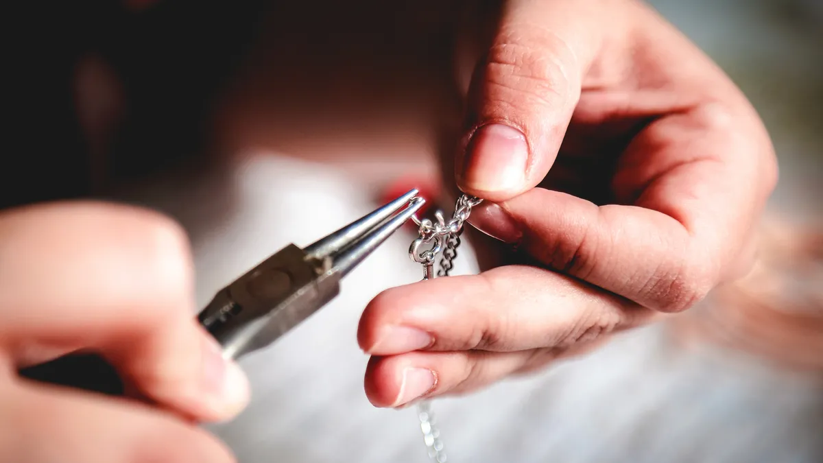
Query: Find the distance between the pliers and the camera. Give it in meters.
Result: 0.165
